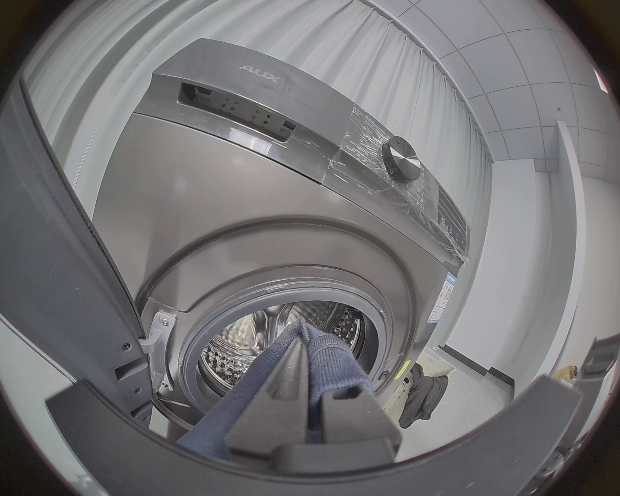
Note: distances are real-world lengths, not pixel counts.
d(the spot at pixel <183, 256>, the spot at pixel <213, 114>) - 14 cm
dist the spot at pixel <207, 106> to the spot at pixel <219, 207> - 10 cm
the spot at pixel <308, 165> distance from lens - 15 cm
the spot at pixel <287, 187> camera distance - 15 cm
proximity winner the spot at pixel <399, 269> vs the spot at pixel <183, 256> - The spot at pixel <183, 256>
